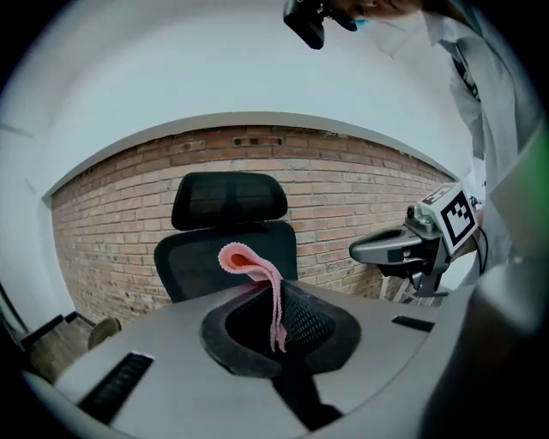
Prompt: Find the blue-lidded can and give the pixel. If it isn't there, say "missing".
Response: missing

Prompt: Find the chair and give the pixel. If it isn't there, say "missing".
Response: (227,237)

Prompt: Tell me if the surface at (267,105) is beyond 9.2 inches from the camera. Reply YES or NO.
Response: YES

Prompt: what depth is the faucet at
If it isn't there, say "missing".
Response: missing

